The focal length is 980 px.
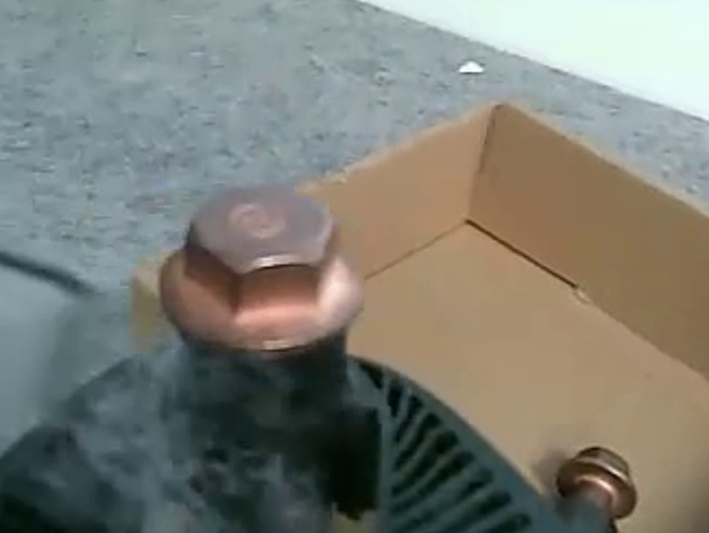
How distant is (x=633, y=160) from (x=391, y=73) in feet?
0.373

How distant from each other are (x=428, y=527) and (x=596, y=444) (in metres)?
0.203

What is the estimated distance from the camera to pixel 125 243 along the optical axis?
329 millimetres

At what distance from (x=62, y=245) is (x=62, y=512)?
0.241m

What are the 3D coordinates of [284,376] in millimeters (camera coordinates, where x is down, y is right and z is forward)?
(11, -7, 97)

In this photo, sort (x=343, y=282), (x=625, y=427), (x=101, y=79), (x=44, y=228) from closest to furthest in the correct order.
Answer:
(x=343, y=282), (x=625, y=427), (x=44, y=228), (x=101, y=79)

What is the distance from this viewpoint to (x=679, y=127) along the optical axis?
1.440 feet

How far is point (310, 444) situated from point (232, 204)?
2.8 cm

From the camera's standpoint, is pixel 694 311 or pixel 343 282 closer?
pixel 343 282

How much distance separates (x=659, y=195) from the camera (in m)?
0.301

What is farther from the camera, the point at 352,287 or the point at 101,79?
the point at 101,79

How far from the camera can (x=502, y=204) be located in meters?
0.343

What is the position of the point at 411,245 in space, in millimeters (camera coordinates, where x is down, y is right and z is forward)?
(-7, 19, 338)

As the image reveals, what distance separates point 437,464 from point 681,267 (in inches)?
8.78

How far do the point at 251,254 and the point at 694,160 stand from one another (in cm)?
36.4

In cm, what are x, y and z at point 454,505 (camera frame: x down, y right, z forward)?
(2.3, 1.0, 9.8)

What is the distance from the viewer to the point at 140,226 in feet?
1.108

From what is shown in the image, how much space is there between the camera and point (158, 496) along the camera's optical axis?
0.103 metres

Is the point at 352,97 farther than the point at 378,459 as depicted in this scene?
Yes

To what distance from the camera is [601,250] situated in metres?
0.323

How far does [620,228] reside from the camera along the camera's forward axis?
315 mm

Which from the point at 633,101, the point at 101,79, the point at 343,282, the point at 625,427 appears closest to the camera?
the point at 343,282

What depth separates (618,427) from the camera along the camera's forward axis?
0.963 ft
